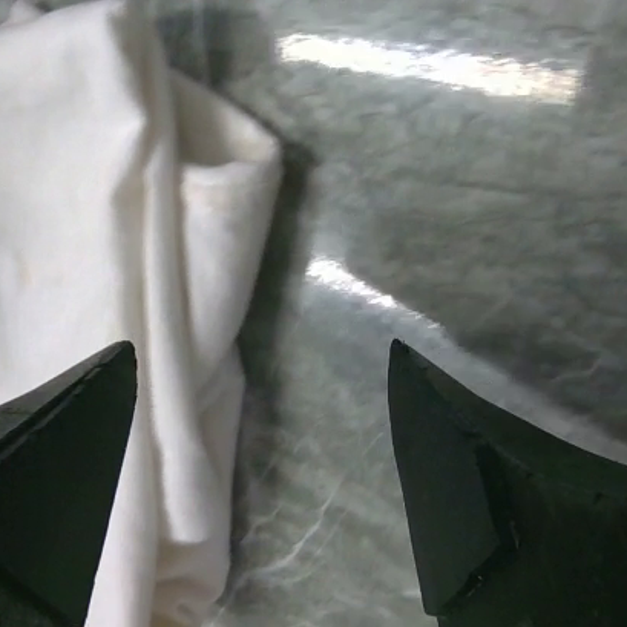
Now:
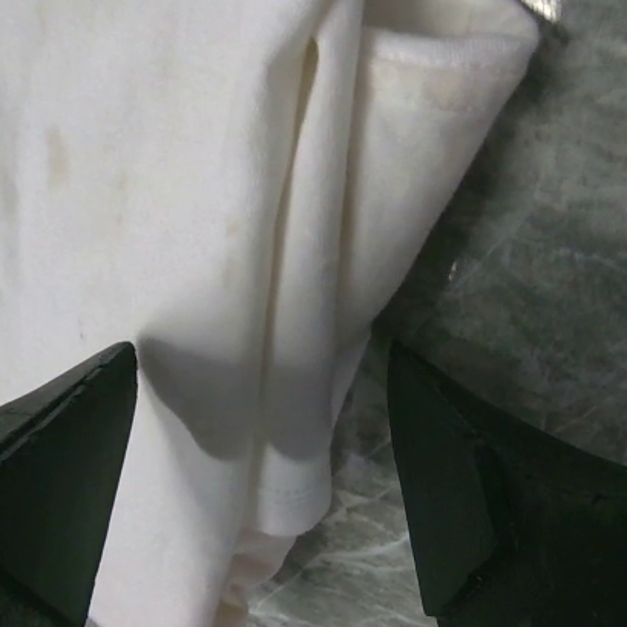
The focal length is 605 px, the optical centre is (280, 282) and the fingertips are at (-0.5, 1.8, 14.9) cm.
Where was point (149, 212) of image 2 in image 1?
[54, 298]
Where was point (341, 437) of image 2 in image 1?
[241, 466]
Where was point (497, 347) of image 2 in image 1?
[322, 383]
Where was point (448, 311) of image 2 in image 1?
[287, 359]
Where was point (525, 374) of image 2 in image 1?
[342, 402]
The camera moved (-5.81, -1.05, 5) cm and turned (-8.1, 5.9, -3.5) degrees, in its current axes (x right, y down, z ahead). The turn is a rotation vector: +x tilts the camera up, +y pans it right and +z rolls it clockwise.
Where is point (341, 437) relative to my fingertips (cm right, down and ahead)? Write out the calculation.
Same point in image 1: (241, 466)
Lens distortion: small
With the camera's turn undone = (241, 466) rotated by (8.1, -5.9, 3.5) degrees = (172, 373)
Shift in x = 172 − 341 = -169 px
Pixels from centre = 172 − 280 = -108 px
Depth = (focal length × move right − pixels from centre × move ahead) ÷ shift = (605 × (-5.81) − (-108) × 5) ÷ (-169) = (-3515.05 − (-540)) ÷ (-169) = -2975.05 ÷ (-169) = 17.6 cm
Right of the camera = (x − centre x) × depth ÷ focal length = (341 − 280) × 17.6 ÷ 605 = 1.8 cm
Down from the camera = (y − centre y) × depth ÷ focal length = (437 − 282) × 17.6 ÷ 605 = 4.5 cm
From the fingertips = (right, down, depth) − fingertips = (1.8, 4.5, 17.6) − (-0.5, 1.8, 14.9) = (2.3, 2.7, 2.7) cm
Is that point where the fingertips would close? no
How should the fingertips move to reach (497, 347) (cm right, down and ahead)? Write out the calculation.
Same point in image 1: (322, 383)
Lens distortion: small
With the camera's turn undone = (322, 383) rotated by (8.1, -5.9, 3.5) degrees = (256, 297)
Shift in x = 256 − 497 = -241 px
Pixels from centre = 256 − 280 = -24 px
Depth = (focal length × move right − pixels from centre × move ahead) ÷ shift = (605 × (-5.81) − (-24) × 5) ÷ (-241) = (-3515.05 − (-120)) ÷ (-241) = -3395.05 ÷ (-241) = 14.1 cm
Right of the camera = (x − centre x) × depth ÷ focal length = (497 − 280) × 14.1 ÷ 605 = 5.1 cm
Down from the camera = (y − centre y) × depth ÷ focal length = (347 − 282) × 14.1 ÷ 605 = 1.5 cm
From the fingertips = (right, down, depth) − fingertips = (5.1, 1.5, 14.1) − (-0.5, 1.8, 14.9) = (5.6, -0.3, -0.8) cm
Is that point where the fingertips would close? no
